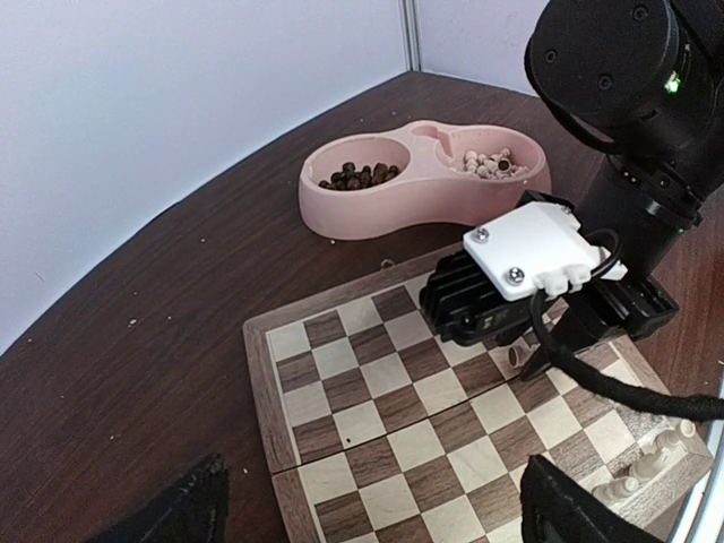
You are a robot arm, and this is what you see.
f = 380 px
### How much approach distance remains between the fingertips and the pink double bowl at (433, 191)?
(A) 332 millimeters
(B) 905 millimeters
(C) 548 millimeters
A

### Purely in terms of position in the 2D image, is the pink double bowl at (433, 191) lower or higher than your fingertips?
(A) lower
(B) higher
B

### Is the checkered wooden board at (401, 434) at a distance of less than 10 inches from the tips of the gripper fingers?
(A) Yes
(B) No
A

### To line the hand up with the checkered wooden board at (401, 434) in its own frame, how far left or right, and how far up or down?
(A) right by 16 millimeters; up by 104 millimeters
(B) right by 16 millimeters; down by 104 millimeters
B

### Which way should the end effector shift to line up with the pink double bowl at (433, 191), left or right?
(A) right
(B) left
A

